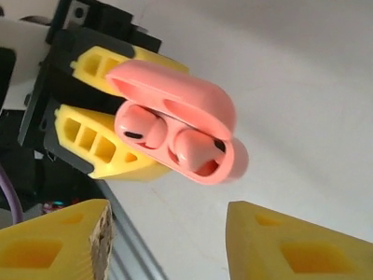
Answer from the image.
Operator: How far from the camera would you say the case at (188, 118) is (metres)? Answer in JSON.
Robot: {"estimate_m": 0.139}
